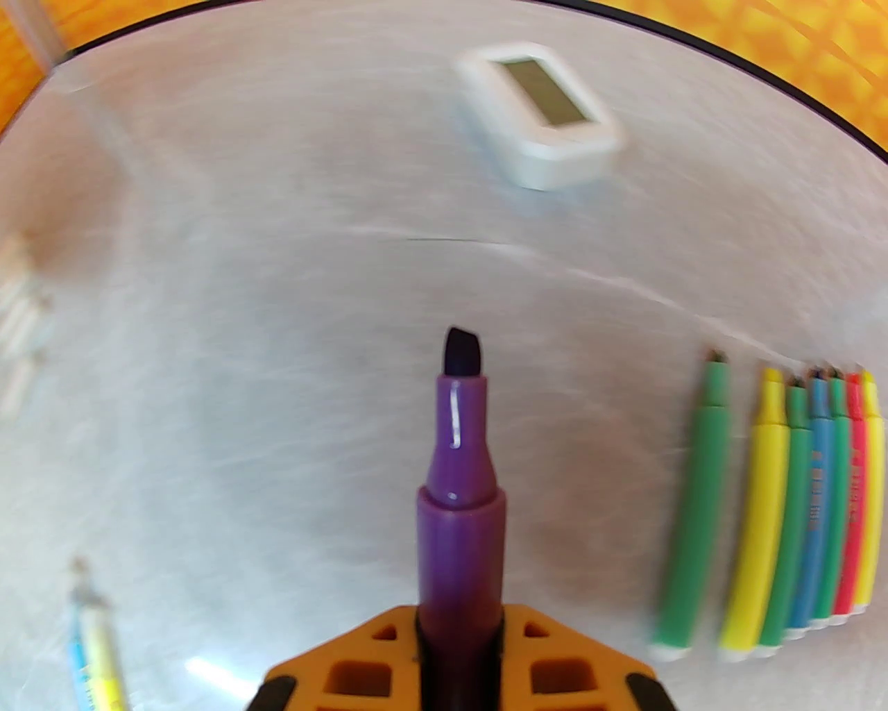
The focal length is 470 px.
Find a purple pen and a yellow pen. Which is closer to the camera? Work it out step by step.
Purple pen: at (460, 502), depth ≈ 6.9 cm
Yellow pen: at (769, 443), depth ≈ 15.2 cm
Compare the depths: 6.9 < 15.2
Closer to the camera: purple pen
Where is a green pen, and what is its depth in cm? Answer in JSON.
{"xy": [710, 430], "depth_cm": 15.4}
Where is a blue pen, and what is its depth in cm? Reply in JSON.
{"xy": [821, 423], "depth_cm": 15.0}
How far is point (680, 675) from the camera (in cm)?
14.0
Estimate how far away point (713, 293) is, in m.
0.181
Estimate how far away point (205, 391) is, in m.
0.175
